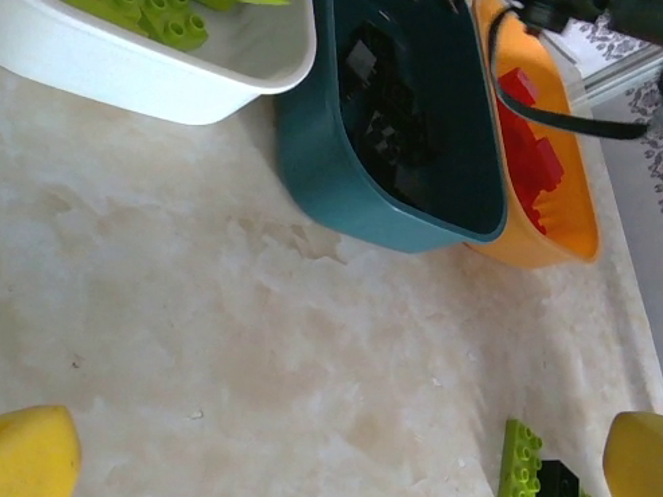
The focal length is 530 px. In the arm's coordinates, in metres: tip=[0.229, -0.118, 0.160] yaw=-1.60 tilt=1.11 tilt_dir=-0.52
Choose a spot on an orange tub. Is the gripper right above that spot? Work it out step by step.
Orange tub: pixel (526, 251)
Spot straight below the gripper: (53, 466)
Gap right in the picture ~ 0.302 m
Gap up in the picture ~ 0.172 m
Picture right, in the arm's axes = (cos(yaw), sin(yaw)) = (cos(-1.60), sin(-1.60)) = (-0.029, -1.000)
Picture up, in the arm's axes = (-sin(yaw), cos(yaw)) = (1.000, -0.029)
Move = gap right * picture right + gap up * picture up = 0.302 * (-0.029, -1.000) + 0.172 * (1.000, -0.029) = (0.163, -0.307) m
Target = tip + move = (0.229, -0.118) + (0.163, -0.307) = (0.392, -0.425) m
Distance to move = sqrt(0.163**2 + (-0.307)**2) = 0.348 m
Lined up (within 0.02 m)? 0.348 >= 0.02, so no
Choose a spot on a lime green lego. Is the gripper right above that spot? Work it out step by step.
Lime green lego: pixel (521, 460)
Spot straight below the gripper: (53, 466)
Gap right in the picture ~ 0.312 m
Gap up in the picture ~ 0.018 m
Picture right, in the arm's axes = (cos(yaw), sin(yaw)) = (cos(-1.60), sin(-1.60)) = (-0.029, -1.000)
Picture up, in the arm's axes = (-sin(yaw), cos(yaw)) = (1.000, -0.029)
Move = gap right * picture right + gap up * picture up = 0.312 * (-0.029, -1.000) + 0.018 * (1.000, -0.029) = (0.009, -0.313) m
Target = tip + move = (0.229, -0.118) + (0.009, -0.313) = (0.238, -0.431) m
Distance to move = sqrt(0.009**2 + (-0.313)**2) = 0.313 m
Lined up (within 0.02 m)? 0.313 >= 0.02, so no
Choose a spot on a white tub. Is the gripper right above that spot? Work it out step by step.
White tub: pixel (257, 51)
Spot straight below the gripper: (53, 466)
Gap right in the picture ~ 0.047 m
Gap up in the picture ~ 0.215 m
Picture right, in the arm's axes = (cos(yaw), sin(yaw)) = (cos(-1.60), sin(-1.60)) = (-0.029, -1.000)
Picture up, in the arm's axes = (-sin(yaw), cos(yaw)) = (1.000, -0.029)
Move = gap right * picture right + gap up * picture up = 0.047 * (-0.029, -1.000) + 0.215 * (1.000, -0.029) = (0.214, -0.053) m
Target = tip + move = (0.229, -0.118) + (0.214, -0.053) = (0.443, -0.171) m
Distance to move = sqrt(0.214**2 + (-0.053)**2) = 0.220 m
Lined up (within 0.02 m)? 0.220 >= 0.02, so no
